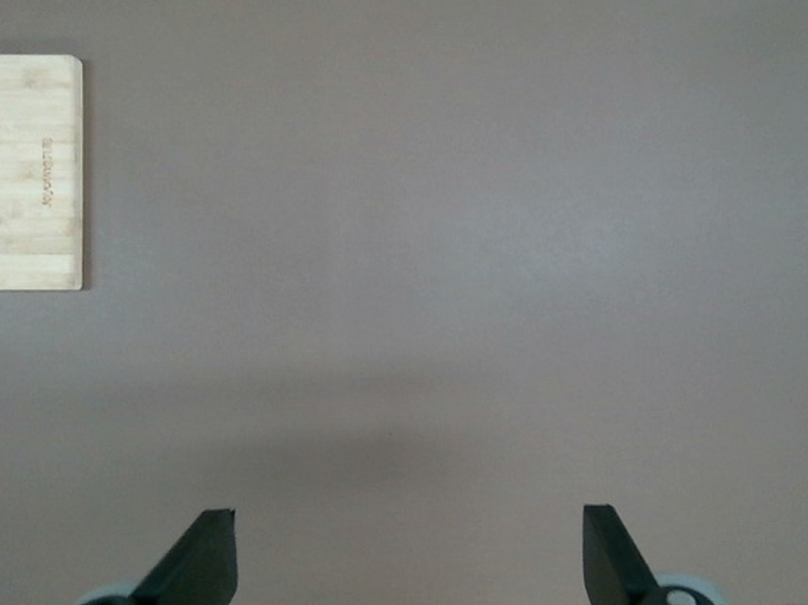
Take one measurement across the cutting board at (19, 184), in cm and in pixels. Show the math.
True size ≈ 23.7 cm
Endpoints: (19, 55), (19, 288)
Size in pixels = 288 - 55 = 233 px
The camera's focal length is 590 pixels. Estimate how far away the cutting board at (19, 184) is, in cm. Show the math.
Depth = focal length × true size / size in pixels = 590 × 23.7 / 233 = 60.0 cm
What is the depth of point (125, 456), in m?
0.605
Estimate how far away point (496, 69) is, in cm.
59.7
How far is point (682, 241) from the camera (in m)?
0.594
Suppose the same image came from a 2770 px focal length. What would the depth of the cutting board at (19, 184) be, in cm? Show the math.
Depth = focal length × true size / size in pixels = 2770 × 23.7 / 233 = 281.8 cm
